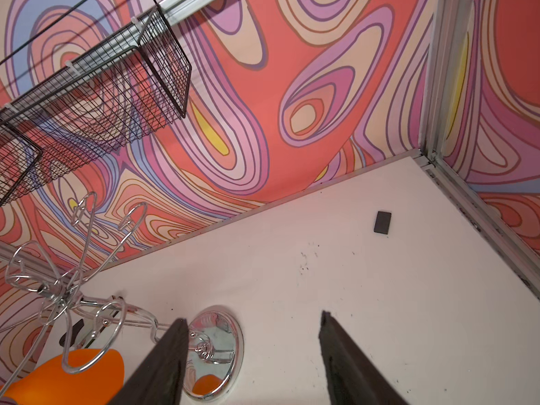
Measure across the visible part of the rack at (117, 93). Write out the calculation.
Physical size ≈ 17.9 cm
Edges: (39, 83), (96, 158)
Size in pixels = sqrt((96 - 39)^2 + (158 - 83)^2) = 94 px
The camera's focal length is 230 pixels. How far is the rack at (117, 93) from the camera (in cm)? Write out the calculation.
Distance = focal length * physical size / size in pixels = 230 * 17.9 / 94 = 43.8 cm
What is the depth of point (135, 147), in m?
0.536
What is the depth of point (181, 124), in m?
0.505
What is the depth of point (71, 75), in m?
0.381
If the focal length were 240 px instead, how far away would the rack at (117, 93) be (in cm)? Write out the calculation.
Distance = focal length * physical size / size in pixels = 240 * 17.9 / 94 = 45.7 cm
